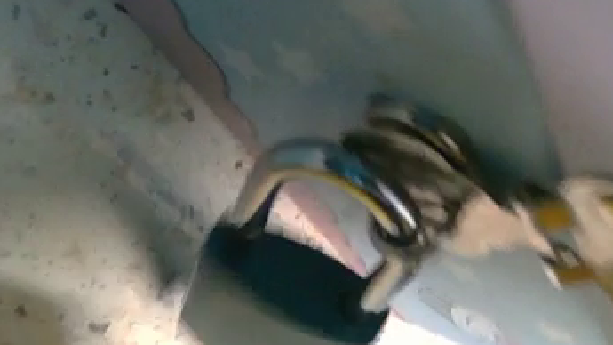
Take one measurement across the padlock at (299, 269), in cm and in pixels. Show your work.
Physical size: about 2.4 cm
Endpoints: (223, 220), (383, 323)
Size in pixels = sqrt((383 - 223)^2 + (323 - 220)^2) = 190 px
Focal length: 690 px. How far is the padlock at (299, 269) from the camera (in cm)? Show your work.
Depth = focal length * physical size / size in pixels = 690 * 2.4 / 190 = 8.7 cm
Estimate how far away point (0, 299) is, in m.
0.086
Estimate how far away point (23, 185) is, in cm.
8.5
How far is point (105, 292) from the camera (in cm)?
9.7
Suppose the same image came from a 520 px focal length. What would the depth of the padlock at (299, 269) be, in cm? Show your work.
Depth = focal length * physical size / size in pixels = 520 * 2.4 / 190 = 6.6 cm
